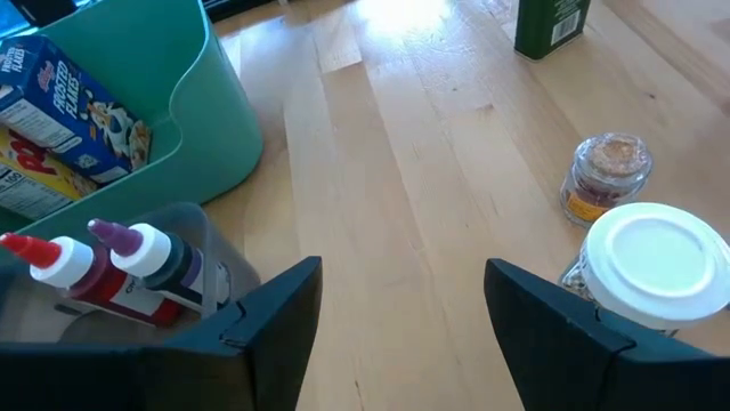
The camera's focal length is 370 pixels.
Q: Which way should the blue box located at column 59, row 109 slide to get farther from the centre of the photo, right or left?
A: left
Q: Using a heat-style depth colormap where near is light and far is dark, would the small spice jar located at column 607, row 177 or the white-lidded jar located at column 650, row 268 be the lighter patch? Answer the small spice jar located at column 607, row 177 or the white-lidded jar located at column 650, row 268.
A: the white-lidded jar
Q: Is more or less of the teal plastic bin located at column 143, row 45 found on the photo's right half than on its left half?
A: less
